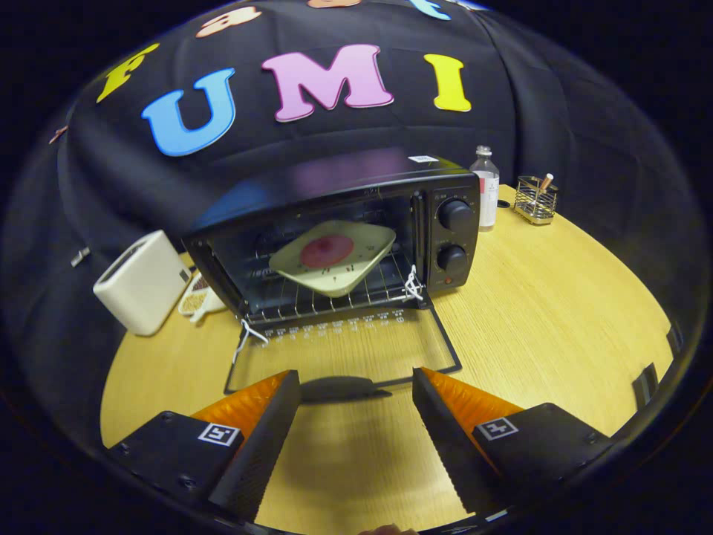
What's farther from the viewpoint: the white toaster at [142, 282] or the spot at pixel [523, 357]? Answer in JSON. -> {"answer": "white toaster at [142, 282]"}
What distance separates the door handle at [341, 388] from the camera, in centimetres? Answer in JSON. -> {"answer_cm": 23.2}
how far away is the toaster oven at [344, 245] from the camera in this shot
Give it in centimetres. Answer in JSON. -> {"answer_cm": 31.8}
Along the viewing direction, how far away is the wooden table at [538, 312], in centimetres? Answer in JSON. -> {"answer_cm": 26.4}
Okay, the spot at pixel [394, 184] versus the spot at pixel [469, 441]: which one's closer to the camera? Answer in JSON. -> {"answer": "spot at pixel [469, 441]"}
How far does the spot at pixel [478, 116] lie from the point of view of this shot, in centimetres? Answer in JSON. -> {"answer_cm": 61.6}
How far is the white toaster at [142, 282] away from the wooden table at [538, 312], in centimetres? Answer in JSON. -> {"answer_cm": 65.4}
